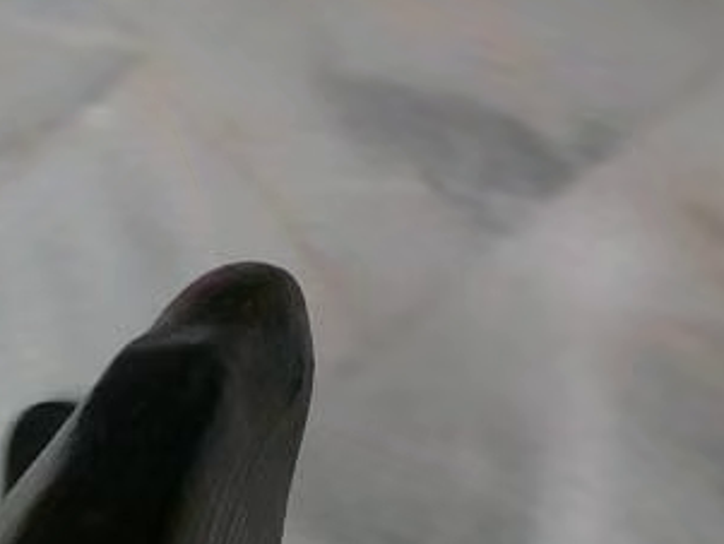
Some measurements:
Looking at this photo, is pixel (590, 513) or pixel (299, 314) farther from where the picture was taken?
pixel (590, 513)
Looking at this photo, is pixel (561, 20) or pixel (708, 542) farther from where the picture was taken?
pixel (561, 20)
Looking at this photo, is pixel (460, 434) or pixel (155, 475) farther from where the picture was taken?
pixel (460, 434)
what depth is pixel (347, 441) at
Answer in centimeters. Number only.
65.9
Measure the straight-line distance from pixel (708, 542) to pixel (590, 513). Answer in centimeters. Number only.
7.8
